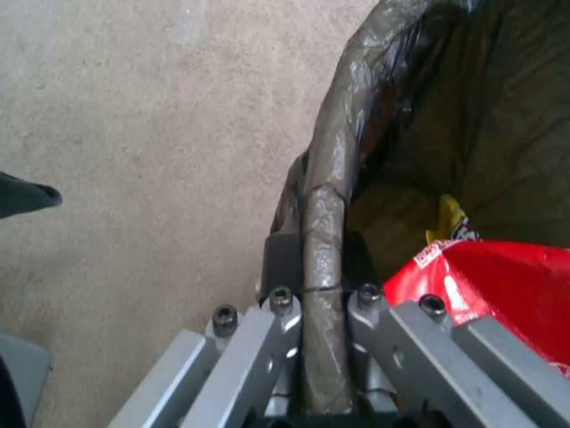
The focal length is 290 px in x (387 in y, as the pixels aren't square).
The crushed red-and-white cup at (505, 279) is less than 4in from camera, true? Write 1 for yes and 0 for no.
0
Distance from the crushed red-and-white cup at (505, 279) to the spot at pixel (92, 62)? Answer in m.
approximately 0.598m
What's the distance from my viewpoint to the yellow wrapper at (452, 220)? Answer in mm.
approximately 247mm
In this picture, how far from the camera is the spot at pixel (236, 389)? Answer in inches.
approximately 2.7in
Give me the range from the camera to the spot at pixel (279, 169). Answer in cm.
approximately 43.3cm
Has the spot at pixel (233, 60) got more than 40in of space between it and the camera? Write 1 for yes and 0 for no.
0
